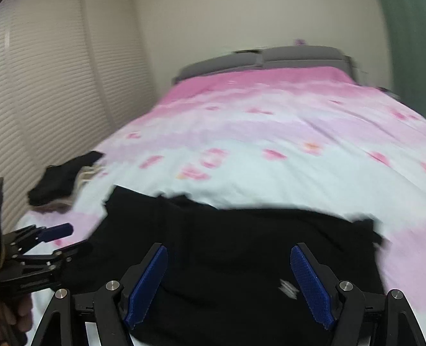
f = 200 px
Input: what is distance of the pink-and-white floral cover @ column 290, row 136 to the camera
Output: Roughly 491 millimetres.
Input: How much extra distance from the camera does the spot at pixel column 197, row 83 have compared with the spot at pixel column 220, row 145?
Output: Roughly 1081 millimetres.
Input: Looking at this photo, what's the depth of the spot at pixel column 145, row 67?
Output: Roughly 2236 millimetres.
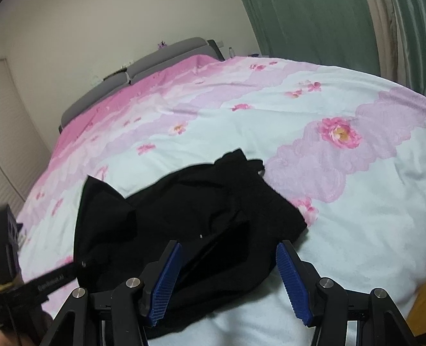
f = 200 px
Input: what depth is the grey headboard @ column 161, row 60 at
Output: Roughly 1726 millimetres.
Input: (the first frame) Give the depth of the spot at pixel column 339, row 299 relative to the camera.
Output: Roughly 55 millimetres.
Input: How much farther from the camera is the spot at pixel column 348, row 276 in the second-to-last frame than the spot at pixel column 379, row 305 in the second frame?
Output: 130 millimetres.
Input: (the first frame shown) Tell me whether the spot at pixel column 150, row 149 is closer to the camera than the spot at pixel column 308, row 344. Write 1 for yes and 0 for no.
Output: 0
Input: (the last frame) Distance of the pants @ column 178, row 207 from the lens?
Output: Roughly 283 millimetres.
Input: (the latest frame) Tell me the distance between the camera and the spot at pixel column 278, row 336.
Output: Roughly 114 millimetres.
